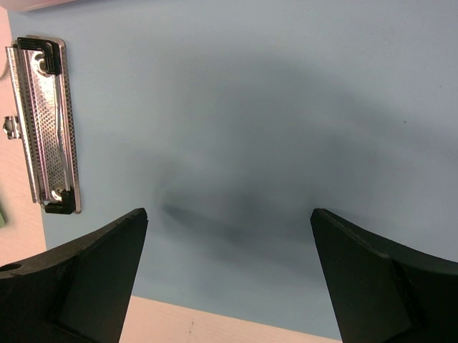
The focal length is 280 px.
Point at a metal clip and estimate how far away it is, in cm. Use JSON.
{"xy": [37, 58], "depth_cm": 13.9}
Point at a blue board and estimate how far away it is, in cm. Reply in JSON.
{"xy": [231, 117], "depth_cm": 14.1}
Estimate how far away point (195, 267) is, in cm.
17.7
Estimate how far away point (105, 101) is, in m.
0.15
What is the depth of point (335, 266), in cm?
11.9
